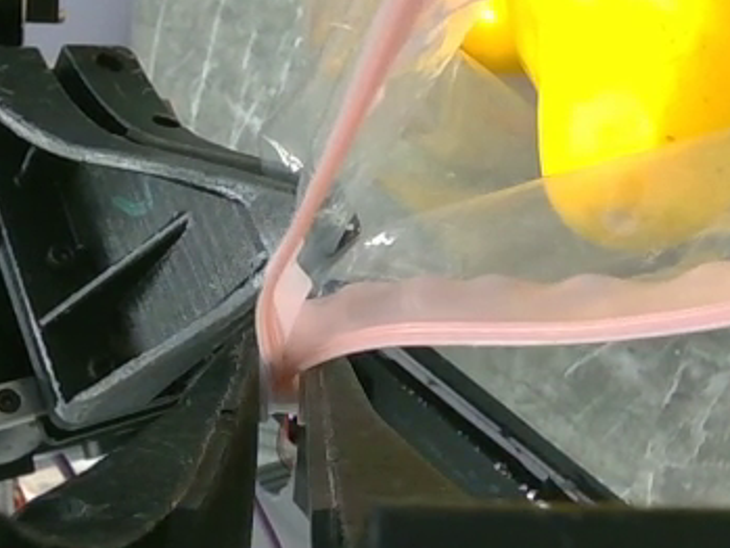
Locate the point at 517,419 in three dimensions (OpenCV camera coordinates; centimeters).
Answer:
(6.3, 6.1, 35.0)

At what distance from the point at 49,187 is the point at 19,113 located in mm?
21

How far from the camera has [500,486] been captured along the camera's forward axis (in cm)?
35.8

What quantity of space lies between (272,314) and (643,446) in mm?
200

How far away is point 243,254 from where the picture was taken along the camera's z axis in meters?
0.153

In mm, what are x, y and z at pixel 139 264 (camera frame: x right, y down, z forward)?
(-49, -2, 175)

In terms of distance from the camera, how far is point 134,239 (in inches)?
7.06

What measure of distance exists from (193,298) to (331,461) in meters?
0.084

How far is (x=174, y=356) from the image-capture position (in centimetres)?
16.8

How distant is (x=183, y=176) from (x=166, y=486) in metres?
0.092

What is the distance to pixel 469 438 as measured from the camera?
1.218 ft

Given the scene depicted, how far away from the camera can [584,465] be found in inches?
12.70

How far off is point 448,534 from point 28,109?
0.184 metres

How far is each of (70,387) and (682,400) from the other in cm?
20.2

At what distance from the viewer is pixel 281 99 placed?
1.468 feet

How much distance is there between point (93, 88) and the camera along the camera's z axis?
0.208 m

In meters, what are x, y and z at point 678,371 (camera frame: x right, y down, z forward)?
(0.105, 0.033, 0.283)

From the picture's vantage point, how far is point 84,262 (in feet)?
0.640
